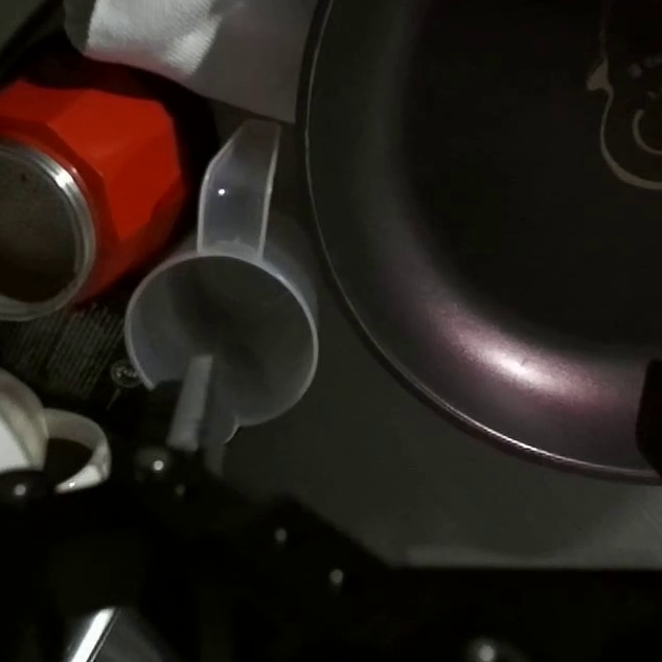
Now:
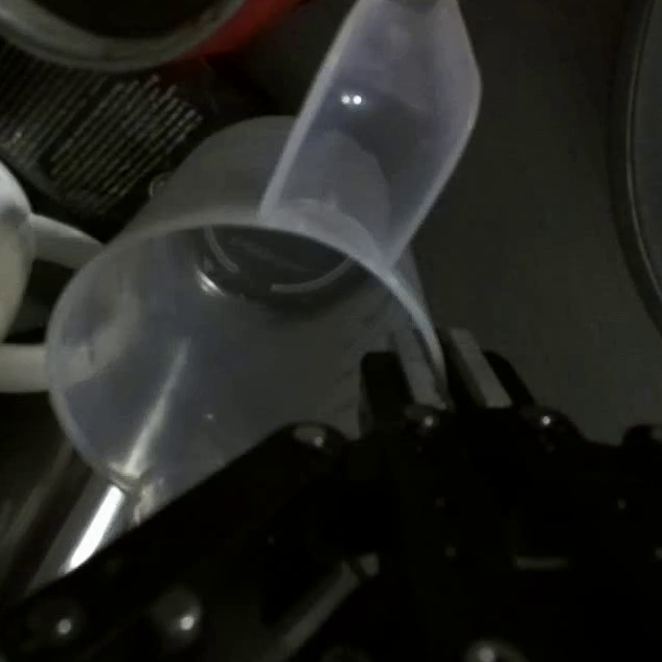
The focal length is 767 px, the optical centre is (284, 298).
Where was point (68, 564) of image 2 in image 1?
[85, 637]
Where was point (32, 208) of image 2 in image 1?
[42, 404]
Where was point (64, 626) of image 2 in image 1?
on the gripper
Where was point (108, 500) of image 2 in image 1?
hidden
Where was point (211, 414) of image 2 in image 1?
hidden
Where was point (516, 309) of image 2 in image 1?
[386, 405]
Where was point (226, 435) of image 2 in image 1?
hidden
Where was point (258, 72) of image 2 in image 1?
hidden
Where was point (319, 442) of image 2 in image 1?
on the gripper
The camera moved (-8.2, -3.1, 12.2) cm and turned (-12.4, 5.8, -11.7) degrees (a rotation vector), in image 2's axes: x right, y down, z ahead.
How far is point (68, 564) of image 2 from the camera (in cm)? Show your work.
Match in image 1: (85, 637)
Lens distortion: small
Without the rotation = (85, 637) rotated by (12.4, -5.8, 11.7) degrees = (-32, 410)
Shift in y = 410 - 564 = -154 px
Pixels from centre = 410 - 298 = 112 px
Depth = (focal length * move down - pixels from centre * move ahead) / shift = (767 * (-3.1) - 112 * 12.2) / (-154) = (-2377.7 - 1366.4) / (-154) = -3744.1 / (-154) = 24.3 cm
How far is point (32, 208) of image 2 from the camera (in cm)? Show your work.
Match in image 1: (42, 404)
Lens distortion: small
Without the rotation = (42, 404) rotated by (12.4, -5.8, 11.7) degrees = (-47, 178)
Shift in x = -47 - 32 = -79 px
Pixels from centre = -47 - 284 = -331 px
Depth = (focal length * move right - pixels from centre * move ahead) / shift = (767 * (-8.2) - (-331) * 12.2) / (-79) = (-6289.4 - (-4038.2)) / (-79) = -2251.2 / (-79) = 28.5 cm
